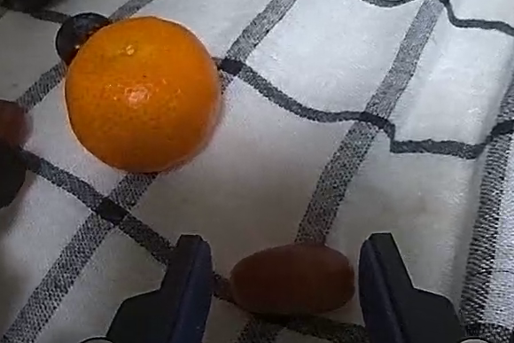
Prompt: How about the orange @ (141,86), does it exceed 0.07 meters across?
Response: no

Prompt: Need depth of the orange @ (141,86) from the camera. (Unit: m) Just the number.
Response: 0.137

Prompt: Estimate the real-world distance between the cloth @ (486,86) and the orange @ (141,86). (Unit: m) Just the number.
Response: 0.113

